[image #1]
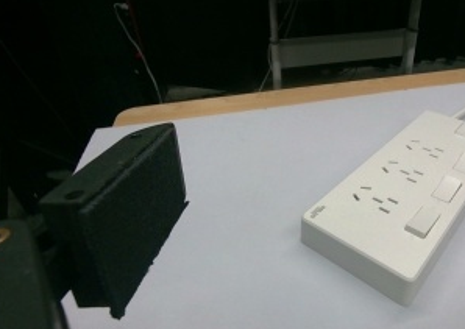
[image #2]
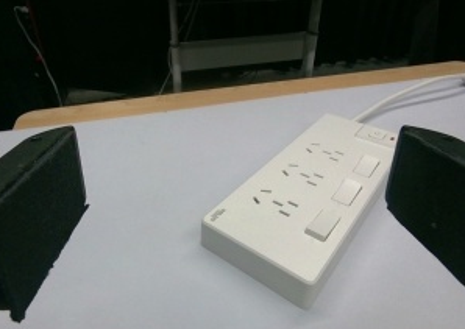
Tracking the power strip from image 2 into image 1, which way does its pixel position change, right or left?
Right.
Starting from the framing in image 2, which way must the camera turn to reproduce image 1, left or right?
Left.
